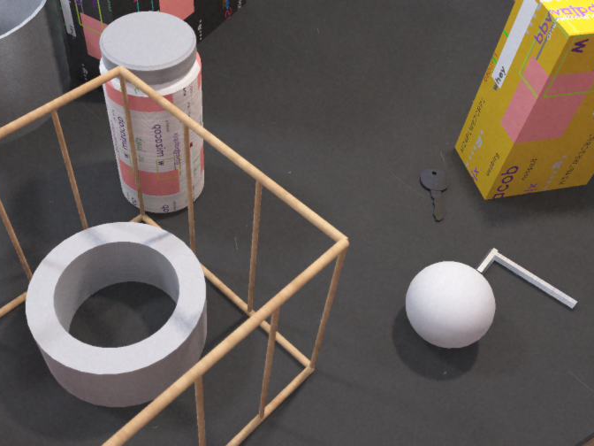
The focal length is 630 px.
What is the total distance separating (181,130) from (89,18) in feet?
0.513

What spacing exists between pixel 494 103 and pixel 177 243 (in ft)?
0.863

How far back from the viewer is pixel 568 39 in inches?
15.71

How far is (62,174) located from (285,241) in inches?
7.40

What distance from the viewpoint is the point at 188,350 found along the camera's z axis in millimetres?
379

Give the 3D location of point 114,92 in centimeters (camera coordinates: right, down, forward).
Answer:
(-11.4, -8.2, 38.8)

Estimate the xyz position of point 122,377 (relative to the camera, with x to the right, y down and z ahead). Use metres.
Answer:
(-0.099, 0.088, 0.352)

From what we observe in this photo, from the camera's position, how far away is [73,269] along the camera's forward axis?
39.6 centimetres

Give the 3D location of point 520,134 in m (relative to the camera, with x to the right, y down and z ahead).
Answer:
(0.161, -0.064, 0.462)

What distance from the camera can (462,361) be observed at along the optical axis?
428 mm

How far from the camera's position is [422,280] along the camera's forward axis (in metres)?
0.410

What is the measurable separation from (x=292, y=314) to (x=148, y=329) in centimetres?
9.8

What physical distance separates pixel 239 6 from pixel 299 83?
12.9cm

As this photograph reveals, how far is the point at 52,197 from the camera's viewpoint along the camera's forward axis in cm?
47.9

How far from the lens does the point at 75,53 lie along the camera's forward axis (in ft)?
1.760

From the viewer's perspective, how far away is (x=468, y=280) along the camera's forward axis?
400 mm

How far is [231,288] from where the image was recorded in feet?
1.460
